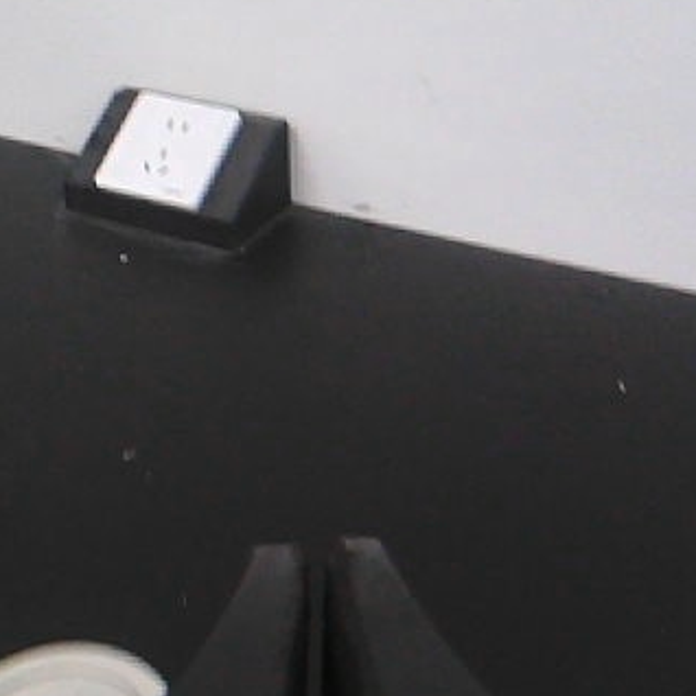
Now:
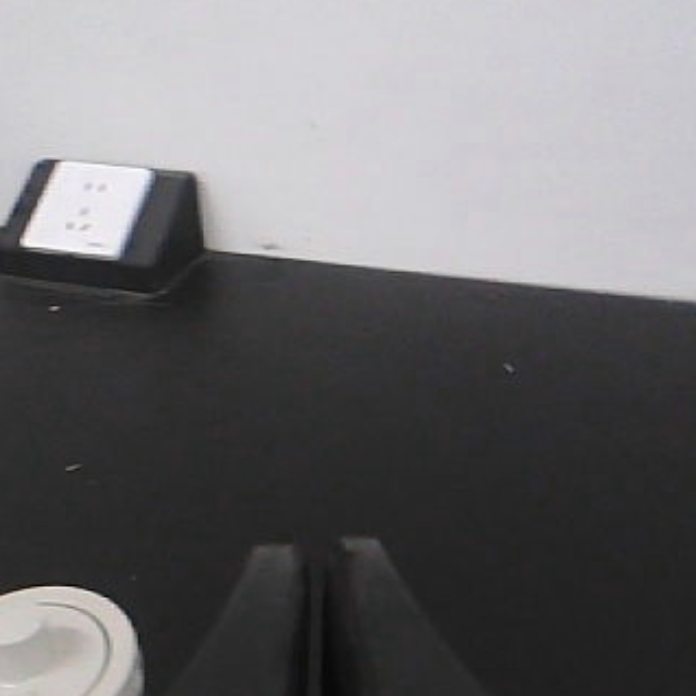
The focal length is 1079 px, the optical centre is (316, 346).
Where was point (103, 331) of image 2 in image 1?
[173, 290]
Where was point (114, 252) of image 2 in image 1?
[193, 201]
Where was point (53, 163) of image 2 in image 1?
[135, 93]
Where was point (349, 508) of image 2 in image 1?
[427, 541]
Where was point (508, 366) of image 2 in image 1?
[618, 383]
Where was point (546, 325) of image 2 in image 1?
[663, 335]
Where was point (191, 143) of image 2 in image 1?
[287, 86]
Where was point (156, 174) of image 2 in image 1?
[245, 118]
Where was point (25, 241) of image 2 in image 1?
[98, 179]
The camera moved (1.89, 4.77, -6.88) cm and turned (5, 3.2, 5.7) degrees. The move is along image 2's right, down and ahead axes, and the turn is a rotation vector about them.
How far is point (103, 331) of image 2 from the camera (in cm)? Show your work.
Match in image 1: (173, 290)
Lens distortion: small
Corrected for the turn = (173, 290) rotated by (-5, -3.2, -5.7) degrees = (111, 402)
Disparity in y = 402 - 331 = 71 px
Pixels from centre = 402 - 346 = 56 px
Depth = (focal length * move down - pixels from centre * move ahead) / disparity = (1079 * 4.77 - 56 * (-6.88)) / 71 = (5146.83 - (-385.28)) / 71 = 5532.11 / 71 = 77.9 cm
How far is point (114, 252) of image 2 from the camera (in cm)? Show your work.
Match in image 1: (193, 201)
Lens distortion: small
Corrected for the turn = (193, 201) rotated by (-5, -3.2, -5.7) degrees = (124, 311)
Disparity in y = 311 - 252 = 59 px
Pixels from centre = 311 - 346 = -35 px
Depth = (focal length * move down - pixels from centre * move ahead) / disparity = (1079 * 4.77 - (-35) * (-6.88)) / 59 = (5146.83 - 240.8) / 59 = 4906.03 / 59 = 83.2 cm
